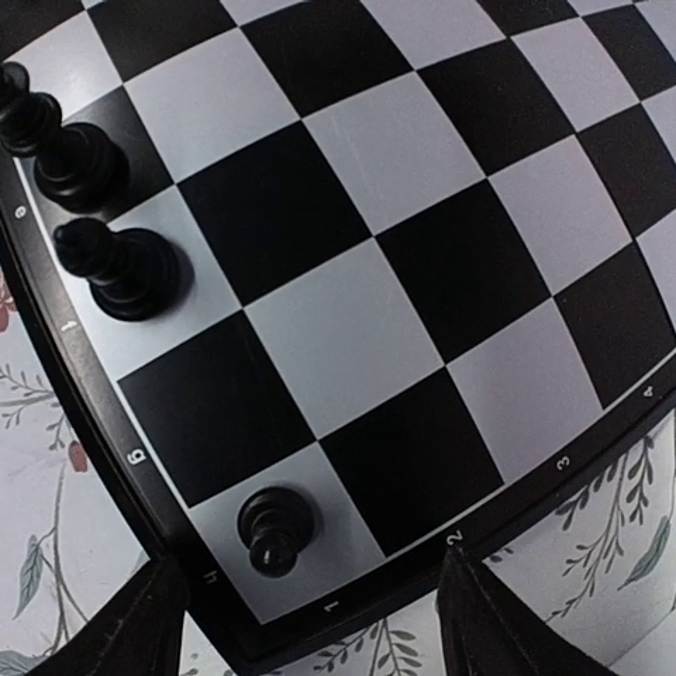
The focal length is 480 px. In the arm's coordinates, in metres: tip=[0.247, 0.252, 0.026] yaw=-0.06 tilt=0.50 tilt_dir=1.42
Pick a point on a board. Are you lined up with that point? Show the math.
Board: pixel (457, 221)
Spot straight below the gripper: (306, 554)
Error right in the picture ≈ 0.039 m
Error up in the picture ≈ 0.079 m
Picture right, in the arm's axes = (cos(yaw), sin(yaw)) = (cos(-0.06), sin(-0.06)) = (0.998, -0.060)
Picture up, in the arm's axes = (-sin(yaw), cos(yaw)) = (0.060, 0.998)
Move = error right × picture right + error up × picture up = 0.039 × (0.998, -0.060) + 0.079 × (0.060, 0.998) = (0.044, 0.077) m
New position = tip + move = (0.247, 0.252) + (0.044, 0.077) = (0.291, 0.329) m
Distance to move = √(0.044² + 0.077²) = 0.089 m
Lined up (within 0.02 m)? 0.089 ≥ 0.02, so no
